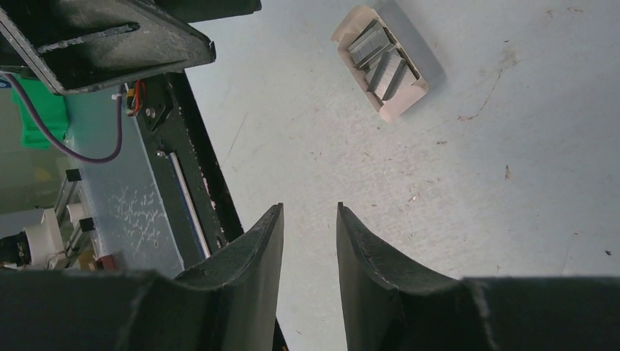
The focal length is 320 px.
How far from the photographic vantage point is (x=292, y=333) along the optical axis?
0.979 feet

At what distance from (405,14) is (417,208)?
11.8 cm

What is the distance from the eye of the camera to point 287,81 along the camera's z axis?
257 millimetres

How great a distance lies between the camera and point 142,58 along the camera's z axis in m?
0.159

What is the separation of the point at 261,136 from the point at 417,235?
0.527ft

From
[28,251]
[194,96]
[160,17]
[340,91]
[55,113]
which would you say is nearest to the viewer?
[160,17]

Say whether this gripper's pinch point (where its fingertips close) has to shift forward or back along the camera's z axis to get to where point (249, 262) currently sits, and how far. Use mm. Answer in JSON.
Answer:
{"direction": "back", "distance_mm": 69}

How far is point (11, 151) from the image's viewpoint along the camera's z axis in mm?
1534

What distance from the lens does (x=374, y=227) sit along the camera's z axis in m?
0.222

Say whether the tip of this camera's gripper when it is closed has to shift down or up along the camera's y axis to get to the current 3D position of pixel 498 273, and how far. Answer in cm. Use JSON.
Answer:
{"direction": "down", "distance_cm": 3.7}

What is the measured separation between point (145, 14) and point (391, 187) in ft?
0.546

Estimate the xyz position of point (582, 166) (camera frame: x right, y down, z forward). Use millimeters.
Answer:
(123, -4, 143)

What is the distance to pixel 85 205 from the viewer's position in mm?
730

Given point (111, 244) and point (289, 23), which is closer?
point (289, 23)

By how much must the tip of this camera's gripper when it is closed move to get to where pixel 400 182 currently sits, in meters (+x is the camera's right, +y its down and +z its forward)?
(0.058, -0.012, 0.054)

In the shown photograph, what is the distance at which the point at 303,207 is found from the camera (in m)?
0.265

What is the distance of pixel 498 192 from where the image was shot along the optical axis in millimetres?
167

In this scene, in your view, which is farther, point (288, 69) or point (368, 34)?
point (288, 69)

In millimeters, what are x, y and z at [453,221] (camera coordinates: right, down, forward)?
(83, 27, 185)

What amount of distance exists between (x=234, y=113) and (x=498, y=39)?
229 millimetres

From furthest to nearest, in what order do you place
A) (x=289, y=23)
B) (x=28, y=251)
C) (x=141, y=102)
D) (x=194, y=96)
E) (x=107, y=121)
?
(x=28, y=251) > (x=107, y=121) > (x=141, y=102) > (x=194, y=96) > (x=289, y=23)

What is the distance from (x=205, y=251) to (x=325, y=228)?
0.200 m

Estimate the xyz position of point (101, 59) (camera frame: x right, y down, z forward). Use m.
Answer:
(-0.109, -0.060, 0.161)

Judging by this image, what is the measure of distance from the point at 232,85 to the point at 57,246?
2.849 ft

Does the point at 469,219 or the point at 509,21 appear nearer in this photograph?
the point at 509,21

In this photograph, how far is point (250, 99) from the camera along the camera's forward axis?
0.954ft

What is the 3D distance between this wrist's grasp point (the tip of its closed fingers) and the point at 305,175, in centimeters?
11.0
